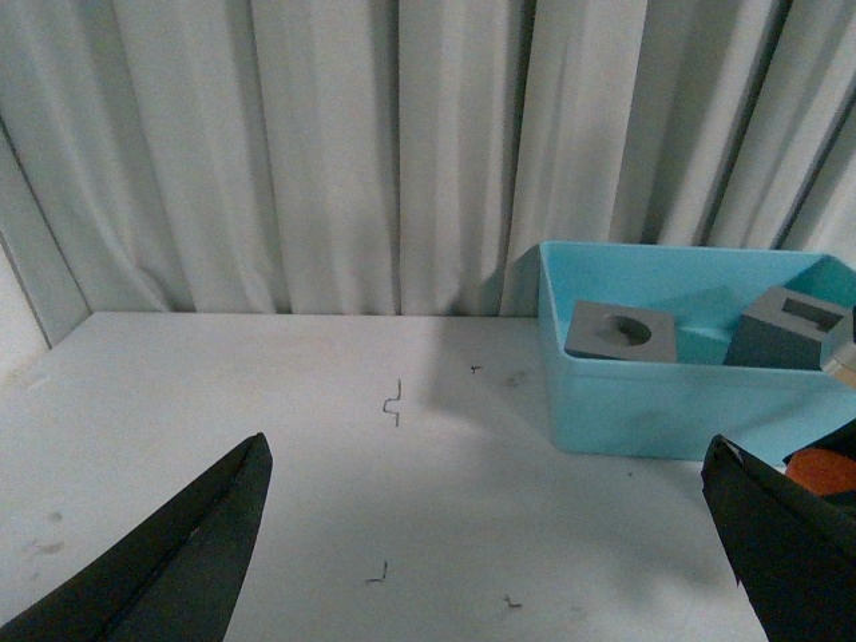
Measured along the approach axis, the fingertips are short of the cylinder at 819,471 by 16.0 centimetres.
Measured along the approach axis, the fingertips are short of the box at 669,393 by 25.2 centimetres.
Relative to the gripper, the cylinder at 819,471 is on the right.
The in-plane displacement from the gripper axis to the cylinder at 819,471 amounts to 23.3 centimetres to the right and 16.9 centimetres down.
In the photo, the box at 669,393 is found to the right of the gripper.
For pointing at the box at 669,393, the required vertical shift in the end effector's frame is down.
